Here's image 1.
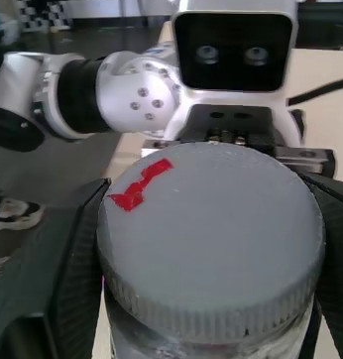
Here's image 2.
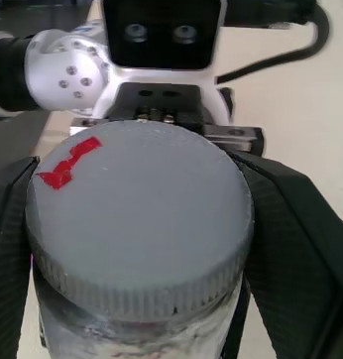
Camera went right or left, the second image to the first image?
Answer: left
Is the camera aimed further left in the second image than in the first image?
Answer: no
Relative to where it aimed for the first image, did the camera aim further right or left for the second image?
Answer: right
